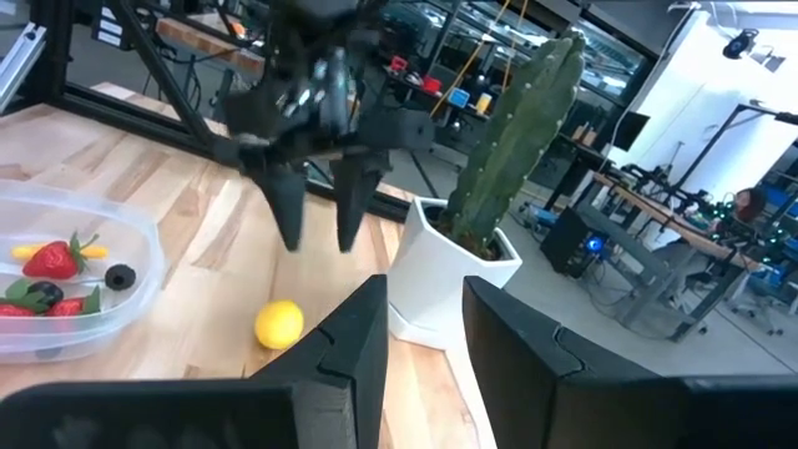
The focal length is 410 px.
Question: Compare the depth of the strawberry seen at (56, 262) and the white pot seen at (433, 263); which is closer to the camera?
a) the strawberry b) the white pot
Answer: a) the strawberry

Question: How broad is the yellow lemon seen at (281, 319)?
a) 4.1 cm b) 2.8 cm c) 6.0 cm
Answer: a) 4.1 cm

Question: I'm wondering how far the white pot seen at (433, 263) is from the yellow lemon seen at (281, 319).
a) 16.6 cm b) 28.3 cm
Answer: a) 16.6 cm

